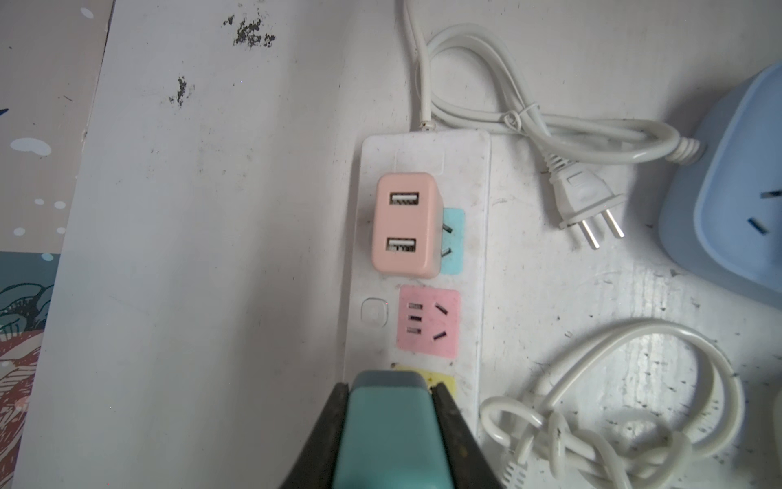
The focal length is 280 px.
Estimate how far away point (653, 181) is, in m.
0.152
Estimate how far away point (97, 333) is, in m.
0.280
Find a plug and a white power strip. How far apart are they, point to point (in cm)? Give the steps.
Plug: at (585, 197), depth ≈ 14.8 cm
White power strip: at (449, 153), depth ≈ 15.7 cm
Offset in the image plane ≈ 7.5 cm
Depth offset = 15.7 - 14.8 = 0.9 cm
Straight-line distance = √(offset in the image plane² + depth offset²) = √(7.5² + 0.9²) = 7.6 cm
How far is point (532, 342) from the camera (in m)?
0.163
